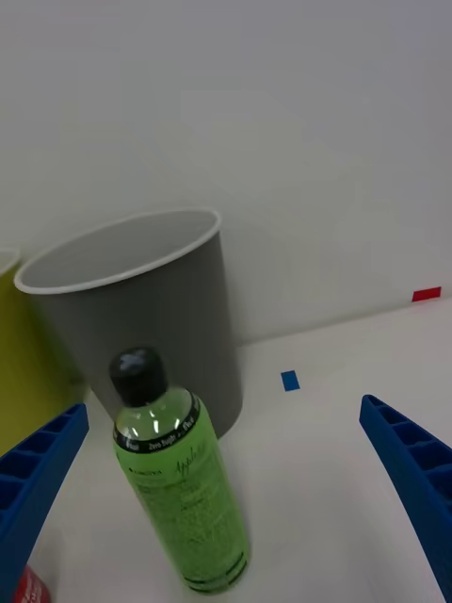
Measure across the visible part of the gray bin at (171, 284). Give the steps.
Actual size ≈ 16.2 cm
Edges: (62, 339), (229, 319)
Apparent size = √((229 - 62)² + (339 - 319)²) = 168 px
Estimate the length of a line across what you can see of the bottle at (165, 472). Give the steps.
Actual size ≈ 5.8 cm
Edges: (131, 485), (219, 454)
Apparent size = √((219 - 131)² + (485 - 454)²) = 93 px
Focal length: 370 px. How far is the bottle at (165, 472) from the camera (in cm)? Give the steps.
Distance = focal length × actual size / apparent size = 370 × 5.8 / 93 = 23.1 cm
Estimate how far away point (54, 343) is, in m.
0.47
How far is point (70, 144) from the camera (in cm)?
40.5
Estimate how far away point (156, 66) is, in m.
0.38
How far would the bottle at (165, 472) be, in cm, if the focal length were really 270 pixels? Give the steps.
Distance = focal length × actual size / apparent size = 270 × 5.8 / 93 = 16.8 cm
